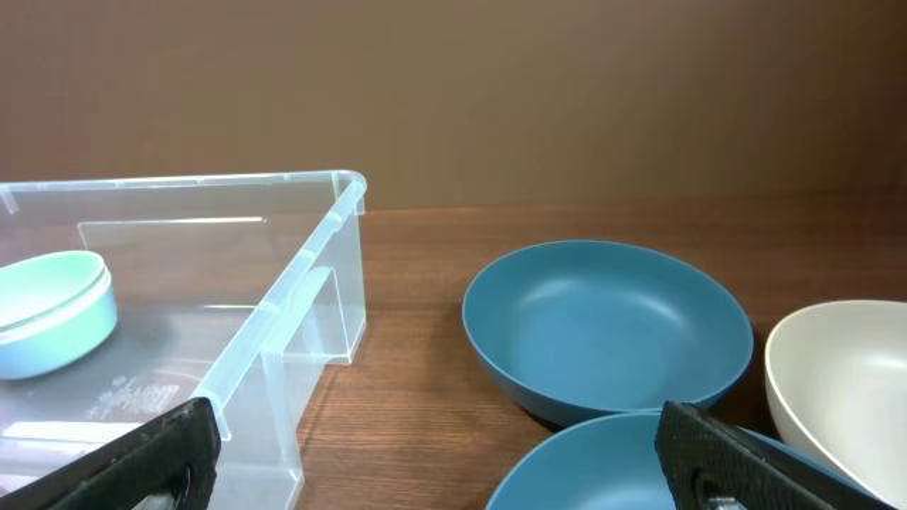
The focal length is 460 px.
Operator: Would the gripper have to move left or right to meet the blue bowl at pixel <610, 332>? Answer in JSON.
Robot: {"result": "right"}
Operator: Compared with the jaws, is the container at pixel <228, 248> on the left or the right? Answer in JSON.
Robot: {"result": "left"}
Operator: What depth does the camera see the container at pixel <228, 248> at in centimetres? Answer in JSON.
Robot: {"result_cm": 41.4}
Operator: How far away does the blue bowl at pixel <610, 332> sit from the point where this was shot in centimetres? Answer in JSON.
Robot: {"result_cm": 38.1}
